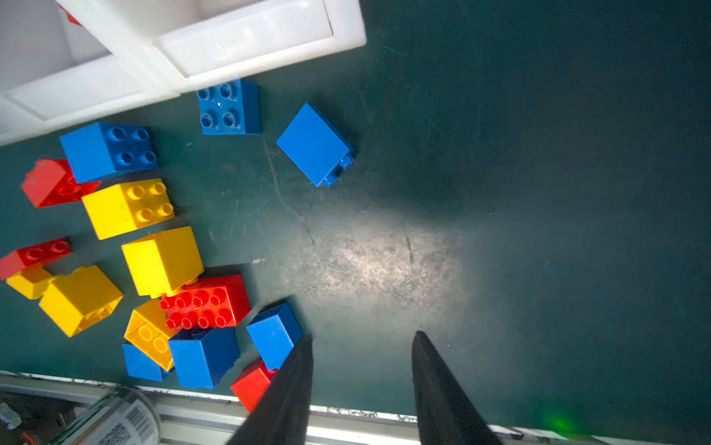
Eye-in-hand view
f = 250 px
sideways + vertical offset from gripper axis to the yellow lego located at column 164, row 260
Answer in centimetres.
left 13.7 cm, down 2.6 cm
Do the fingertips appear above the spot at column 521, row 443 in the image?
yes
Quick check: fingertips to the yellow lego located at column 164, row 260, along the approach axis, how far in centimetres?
8.4 cm
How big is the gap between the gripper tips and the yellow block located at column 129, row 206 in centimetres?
18.5 cm
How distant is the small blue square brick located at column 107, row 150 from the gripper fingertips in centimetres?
20.3 cm
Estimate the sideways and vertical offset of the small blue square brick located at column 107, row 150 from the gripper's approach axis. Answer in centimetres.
left 16.7 cm, up 4.3 cm
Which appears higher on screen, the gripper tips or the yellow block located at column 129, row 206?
the yellow block located at column 129, row 206
